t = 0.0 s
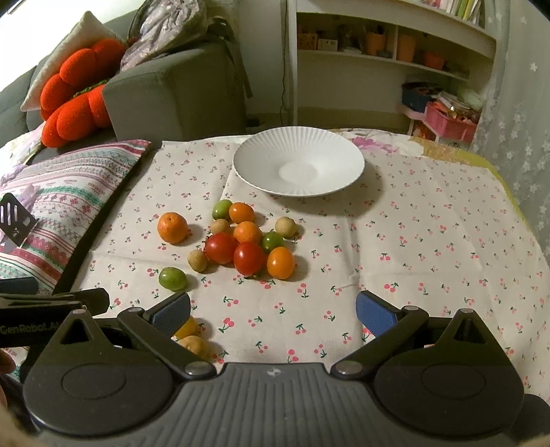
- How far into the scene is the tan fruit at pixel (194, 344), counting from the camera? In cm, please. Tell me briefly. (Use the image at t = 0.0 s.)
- 22 cm, roughly.
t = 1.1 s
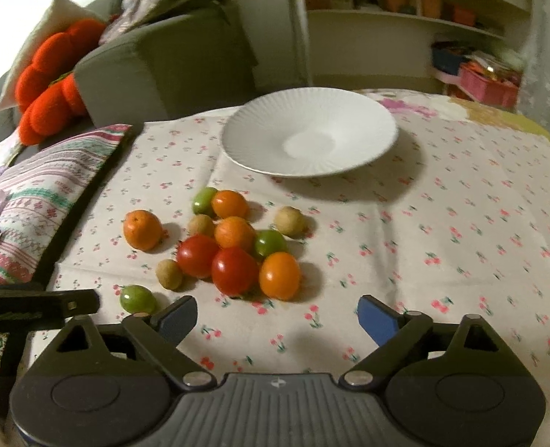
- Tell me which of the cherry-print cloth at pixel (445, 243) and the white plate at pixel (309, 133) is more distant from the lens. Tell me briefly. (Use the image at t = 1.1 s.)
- It would be the white plate.
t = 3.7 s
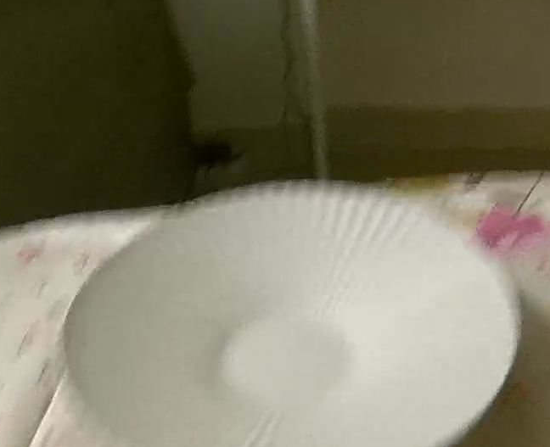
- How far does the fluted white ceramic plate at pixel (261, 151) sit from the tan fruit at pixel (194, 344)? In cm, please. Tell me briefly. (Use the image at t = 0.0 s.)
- ~34 cm
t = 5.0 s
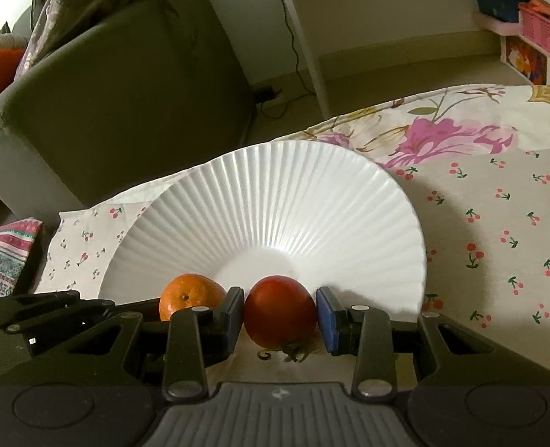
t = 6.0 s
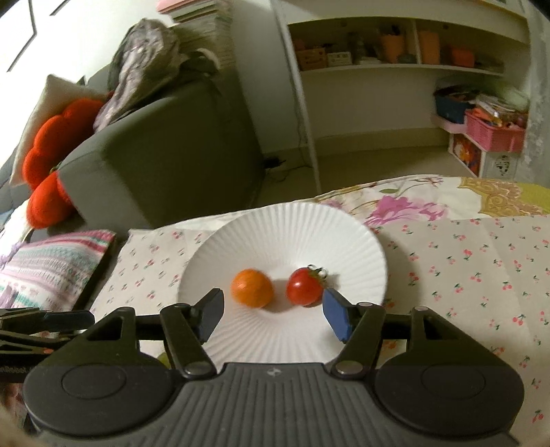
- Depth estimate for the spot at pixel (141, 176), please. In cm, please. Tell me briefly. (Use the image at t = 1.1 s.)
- 37 cm.
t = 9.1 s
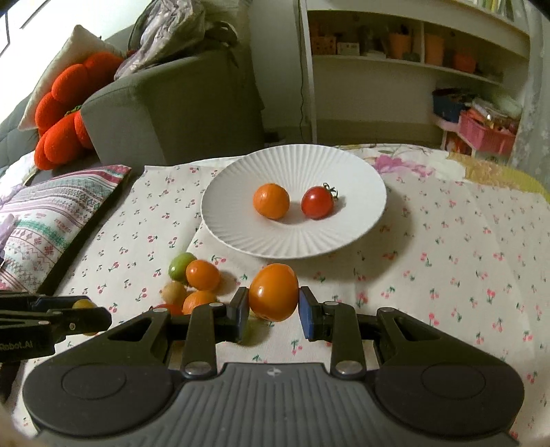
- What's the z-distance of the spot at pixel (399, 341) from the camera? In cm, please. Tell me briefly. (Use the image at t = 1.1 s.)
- Estimated at 7 cm.
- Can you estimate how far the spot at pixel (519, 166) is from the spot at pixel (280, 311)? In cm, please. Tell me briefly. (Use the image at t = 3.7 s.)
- I get 106 cm.
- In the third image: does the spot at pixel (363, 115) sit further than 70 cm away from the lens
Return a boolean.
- True
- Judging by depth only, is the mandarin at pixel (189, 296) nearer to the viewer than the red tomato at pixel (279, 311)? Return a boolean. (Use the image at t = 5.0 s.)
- False
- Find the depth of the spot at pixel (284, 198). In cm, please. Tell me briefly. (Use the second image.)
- It's about 29 cm away.
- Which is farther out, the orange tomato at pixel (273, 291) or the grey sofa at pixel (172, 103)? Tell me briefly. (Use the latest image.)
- The grey sofa is farther.
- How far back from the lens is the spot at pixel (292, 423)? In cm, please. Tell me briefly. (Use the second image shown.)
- 4 cm or so.
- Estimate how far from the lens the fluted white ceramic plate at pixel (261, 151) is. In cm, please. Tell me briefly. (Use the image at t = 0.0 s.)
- I'd estimate 44 cm.
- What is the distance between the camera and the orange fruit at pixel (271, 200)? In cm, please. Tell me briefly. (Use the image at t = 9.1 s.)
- That's 28 cm.
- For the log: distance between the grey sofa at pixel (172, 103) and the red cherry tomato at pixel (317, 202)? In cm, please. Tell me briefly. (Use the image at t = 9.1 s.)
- About 36 cm apart.
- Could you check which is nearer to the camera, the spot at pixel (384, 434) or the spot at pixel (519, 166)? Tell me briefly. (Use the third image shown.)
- The spot at pixel (384, 434), it seems.
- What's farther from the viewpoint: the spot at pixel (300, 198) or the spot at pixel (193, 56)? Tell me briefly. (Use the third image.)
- The more distant is the spot at pixel (193, 56).
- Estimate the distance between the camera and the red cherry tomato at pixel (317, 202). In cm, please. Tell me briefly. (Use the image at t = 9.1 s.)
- 28 cm.
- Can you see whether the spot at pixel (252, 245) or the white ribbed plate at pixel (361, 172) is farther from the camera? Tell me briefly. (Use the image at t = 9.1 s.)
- The white ribbed plate at pixel (361, 172) is further.
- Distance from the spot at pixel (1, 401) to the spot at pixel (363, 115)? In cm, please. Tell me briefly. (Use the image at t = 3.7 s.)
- roughly 110 cm
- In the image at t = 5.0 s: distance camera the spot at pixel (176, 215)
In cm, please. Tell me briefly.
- Roughly 24 cm.
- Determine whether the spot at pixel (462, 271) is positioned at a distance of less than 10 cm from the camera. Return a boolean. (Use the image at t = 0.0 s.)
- False
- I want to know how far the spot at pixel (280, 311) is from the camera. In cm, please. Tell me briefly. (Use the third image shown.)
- The camera is 34 cm from the spot at pixel (280, 311).
